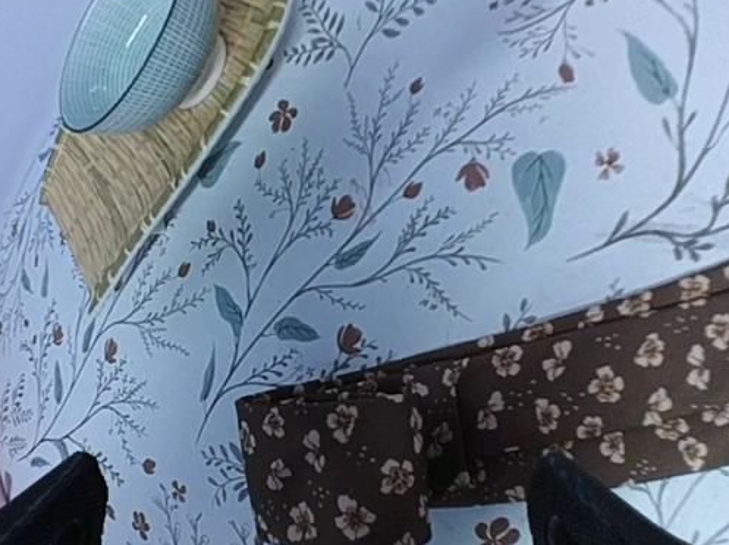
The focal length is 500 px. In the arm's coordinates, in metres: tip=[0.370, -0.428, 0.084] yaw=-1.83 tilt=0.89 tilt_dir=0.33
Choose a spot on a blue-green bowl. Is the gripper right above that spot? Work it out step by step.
Blue-green bowl: pixel (148, 66)
Going straight down, the gripper lands at: (402, 455)
Offset right in the picture ≈ -0.093 m
Offset up in the picture ≈ 0.143 m
Picture right, in the arm's axes = (cos(yaw), sin(yaw)) = (cos(-1.83), sin(-1.83)) = (-0.256, -0.967)
Picture up, in the arm's axes = (-sin(yaw), cos(yaw)) = (0.967, -0.256)
Move = offset right · picture right + offset up · picture up = -0.093 · (-0.256, -0.967) + 0.143 · (0.967, -0.256) = (0.162, 0.053) m
Target = tip + move = (0.370, -0.428) + (0.162, 0.053) = (0.532, -0.375) m
Distance to move = √(0.162² + 0.053²) = 0.170 m
Lined up (within 0.02 m)? 0.170 ≥ 0.02, so no
